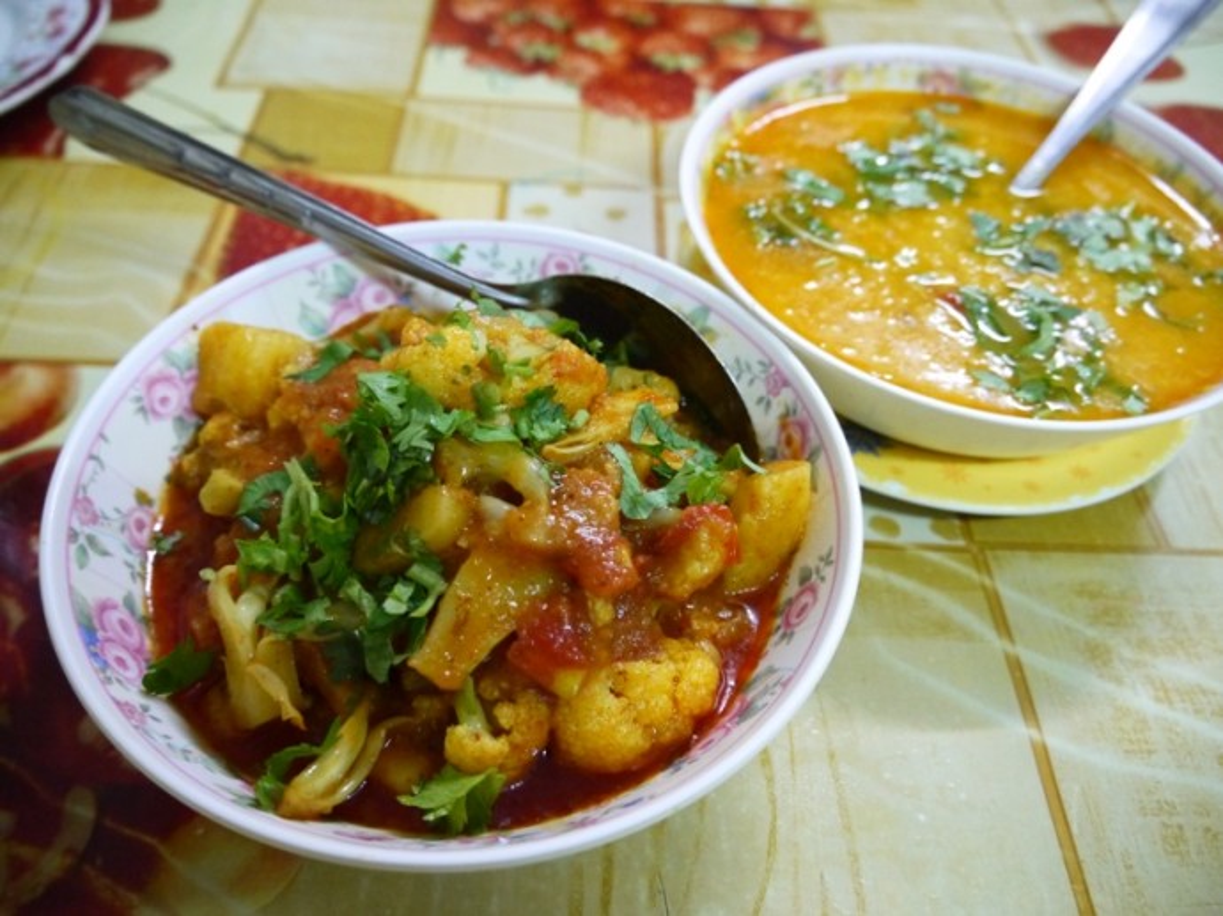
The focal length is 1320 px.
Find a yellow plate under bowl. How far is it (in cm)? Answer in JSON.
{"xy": [1012, 473], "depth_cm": 33.6}
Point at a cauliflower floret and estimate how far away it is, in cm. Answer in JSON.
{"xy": [495, 362], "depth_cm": 27.4}
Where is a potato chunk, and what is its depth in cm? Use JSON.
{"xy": [768, 521], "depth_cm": 27.4}
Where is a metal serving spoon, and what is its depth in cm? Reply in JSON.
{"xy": [358, 236], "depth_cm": 31.7}
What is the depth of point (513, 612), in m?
0.251
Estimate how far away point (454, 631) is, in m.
0.249
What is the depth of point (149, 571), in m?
0.285
